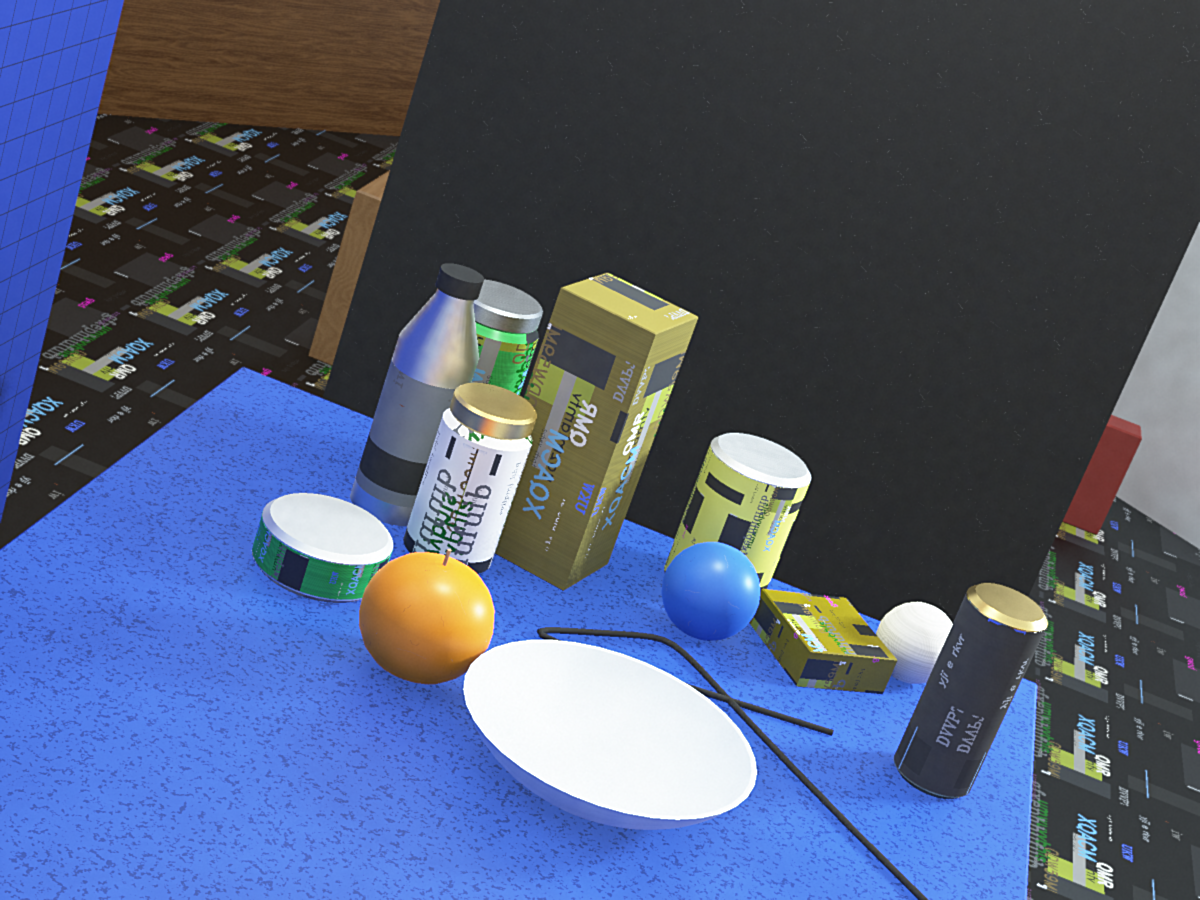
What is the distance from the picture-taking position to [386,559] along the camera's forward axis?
131.0 cm

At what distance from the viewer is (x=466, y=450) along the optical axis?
1338mm

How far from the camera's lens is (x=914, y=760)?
1.32 meters

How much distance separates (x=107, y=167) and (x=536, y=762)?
12.523ft

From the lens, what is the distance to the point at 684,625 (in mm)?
1391

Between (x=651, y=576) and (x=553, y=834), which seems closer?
(x=553, y=834)

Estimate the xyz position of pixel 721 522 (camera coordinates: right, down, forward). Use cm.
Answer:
(8.4, 5.0, 143.4)

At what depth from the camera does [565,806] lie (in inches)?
44.51

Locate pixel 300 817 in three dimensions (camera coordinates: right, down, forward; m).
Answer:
(-0.156, 0.191, 1.082)

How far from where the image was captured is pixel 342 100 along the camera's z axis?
556.4cm

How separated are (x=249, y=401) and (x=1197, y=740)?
2.75 meters

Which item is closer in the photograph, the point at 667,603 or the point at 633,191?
the point at 667,603

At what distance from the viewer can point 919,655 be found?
142.4 cm

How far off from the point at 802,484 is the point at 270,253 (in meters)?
3.31

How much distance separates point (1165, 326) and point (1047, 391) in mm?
3211

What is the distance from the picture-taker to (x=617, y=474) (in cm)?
140.1

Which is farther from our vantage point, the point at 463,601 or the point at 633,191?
the point at 633,191
